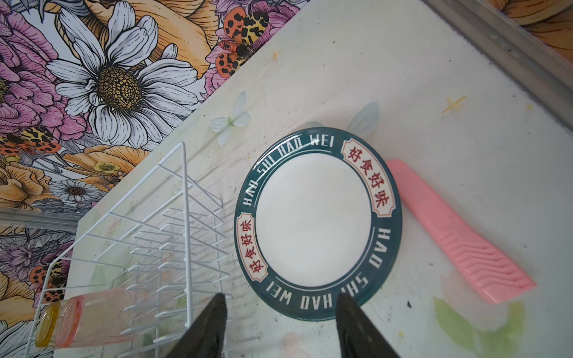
The green-rimmed plate at [319, 209], compared to the pink ribbed handle, appears on the left side in the image.
The vertical direction in the picture that takes the pink ribbed handle to the green-rimmed plate at [319, 209] is up.
Judged by distance to the camera, the green-rimmed plate at [319, 209] versus the pink ribbed handle is farther.
